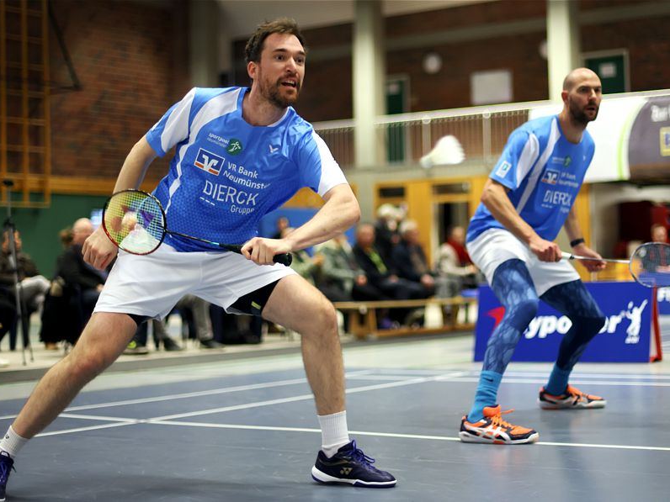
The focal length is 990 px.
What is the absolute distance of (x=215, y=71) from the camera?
2569 centimetres

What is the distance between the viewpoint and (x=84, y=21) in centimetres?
2317

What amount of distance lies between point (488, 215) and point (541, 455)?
1597mm

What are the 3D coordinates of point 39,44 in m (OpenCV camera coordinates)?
(-6.47, -4.53, 21.55)

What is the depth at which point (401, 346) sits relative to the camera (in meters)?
12.3

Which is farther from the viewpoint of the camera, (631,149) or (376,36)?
(376,36)

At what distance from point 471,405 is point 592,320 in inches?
40.6

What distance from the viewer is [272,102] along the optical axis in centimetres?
381

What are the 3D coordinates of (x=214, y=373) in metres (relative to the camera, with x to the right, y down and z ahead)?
(-1.11, 1.13, 9.06)

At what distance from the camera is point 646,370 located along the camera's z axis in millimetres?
8604

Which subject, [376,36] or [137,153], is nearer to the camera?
[137,153]

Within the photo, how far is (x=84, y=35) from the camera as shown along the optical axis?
23.1m

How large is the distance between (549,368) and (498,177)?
408cm

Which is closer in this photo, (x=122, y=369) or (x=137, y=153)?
(x=137, y=153)

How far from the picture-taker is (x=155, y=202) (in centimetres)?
379

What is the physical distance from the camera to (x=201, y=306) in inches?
450

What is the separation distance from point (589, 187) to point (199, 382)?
46.9 feet

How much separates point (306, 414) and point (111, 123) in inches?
740

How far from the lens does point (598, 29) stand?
81.6ft

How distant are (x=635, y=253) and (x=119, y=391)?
160 inches

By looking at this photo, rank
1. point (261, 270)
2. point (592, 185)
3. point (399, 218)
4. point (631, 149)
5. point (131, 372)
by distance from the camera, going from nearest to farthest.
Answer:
point (261, 270) < point (131, 372) < point (399, 218) < point (631, 149) < point (592, 185)

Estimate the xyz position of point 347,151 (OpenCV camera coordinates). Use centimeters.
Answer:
(32, -259, 2575)

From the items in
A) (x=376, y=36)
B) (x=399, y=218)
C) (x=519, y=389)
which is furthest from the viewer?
(x=376, y=36)
